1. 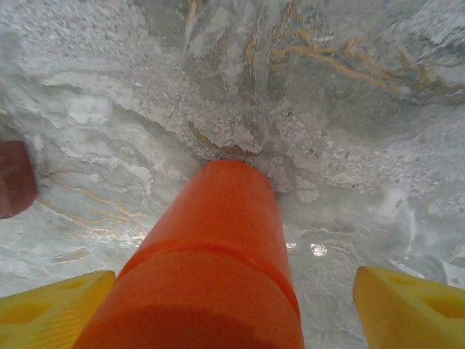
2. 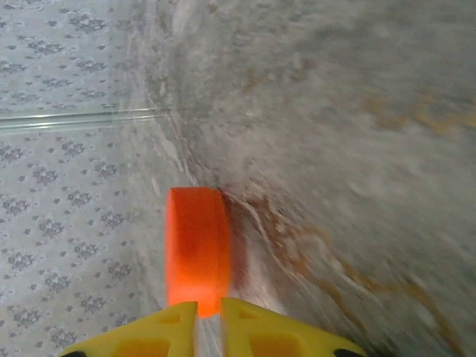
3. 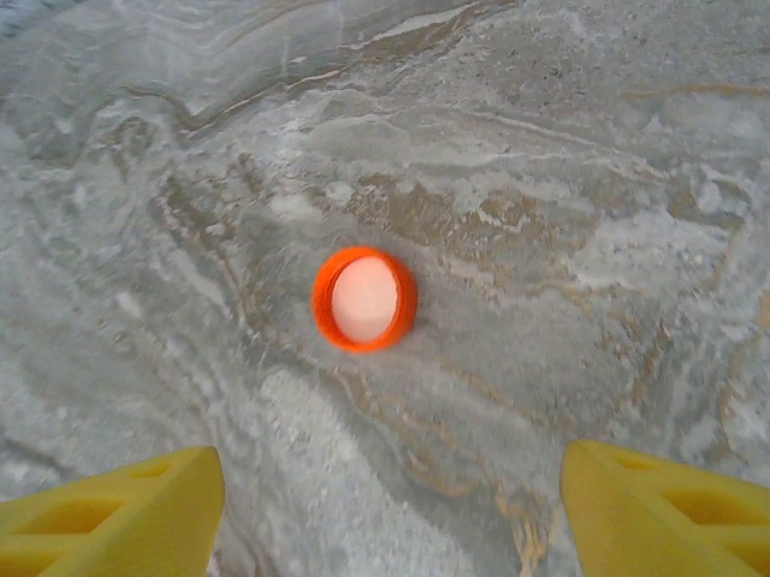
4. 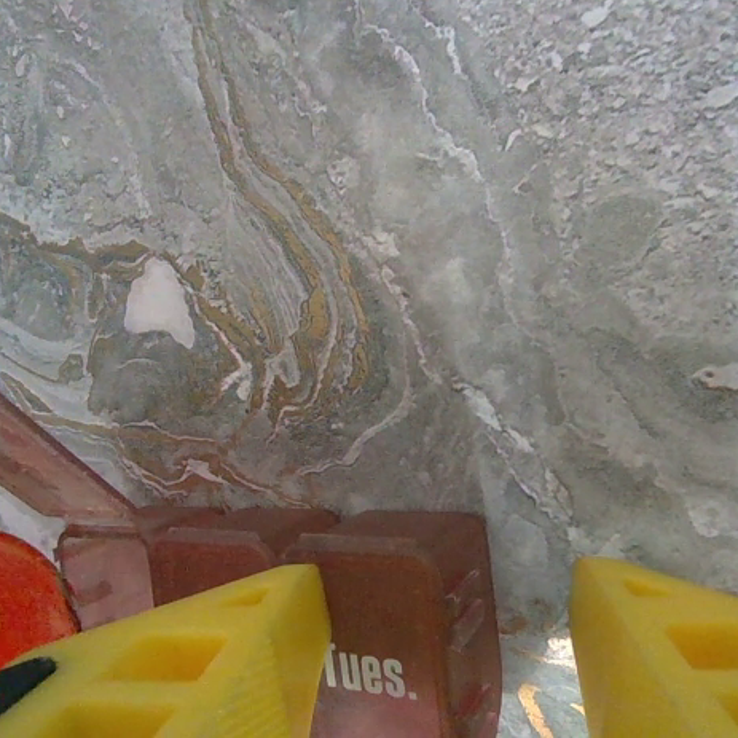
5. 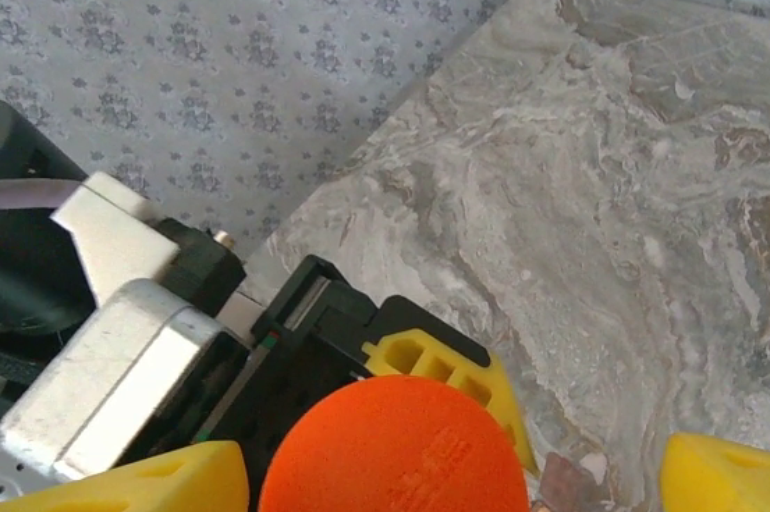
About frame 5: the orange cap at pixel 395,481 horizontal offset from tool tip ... Left by 1cm.
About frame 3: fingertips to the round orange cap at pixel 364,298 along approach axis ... 14cm.
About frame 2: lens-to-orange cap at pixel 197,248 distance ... 11cm.
